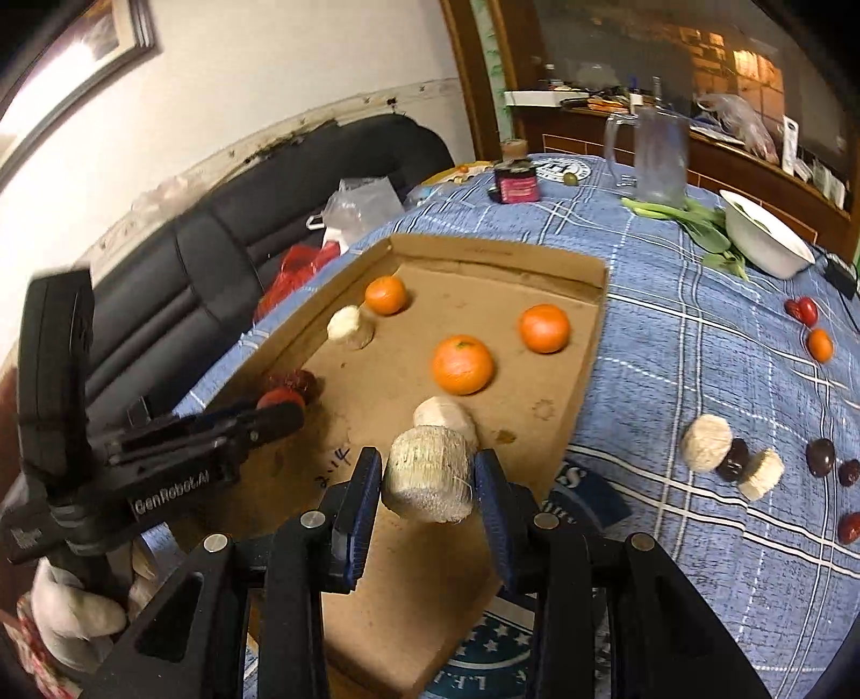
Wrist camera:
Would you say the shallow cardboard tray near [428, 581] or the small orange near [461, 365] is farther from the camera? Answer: small orange
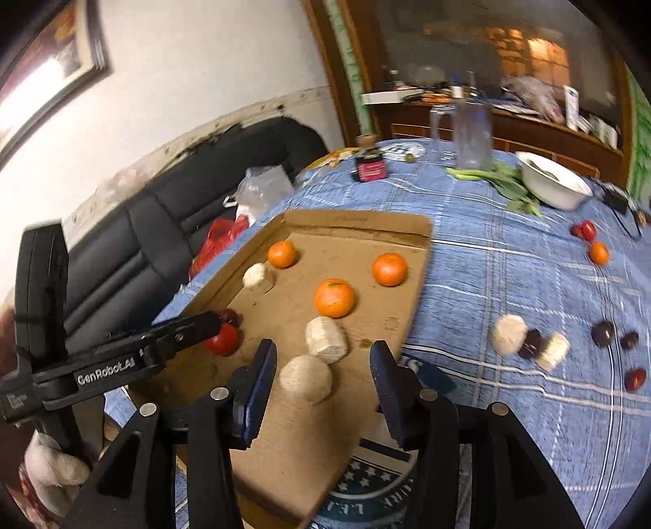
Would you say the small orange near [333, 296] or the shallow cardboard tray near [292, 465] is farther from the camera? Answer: small orange
